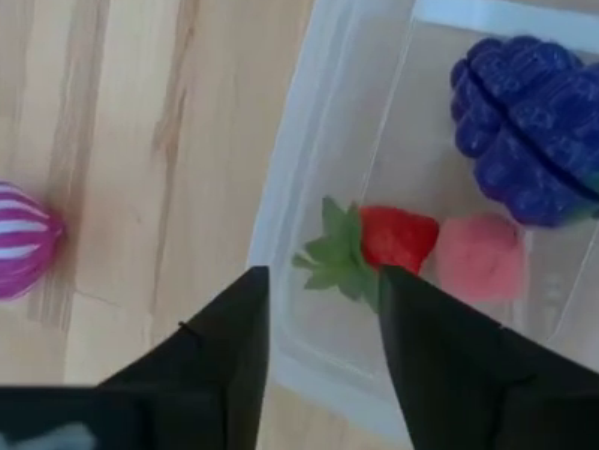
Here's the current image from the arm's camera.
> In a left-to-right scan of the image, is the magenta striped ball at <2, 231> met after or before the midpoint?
before
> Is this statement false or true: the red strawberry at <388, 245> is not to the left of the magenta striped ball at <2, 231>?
true
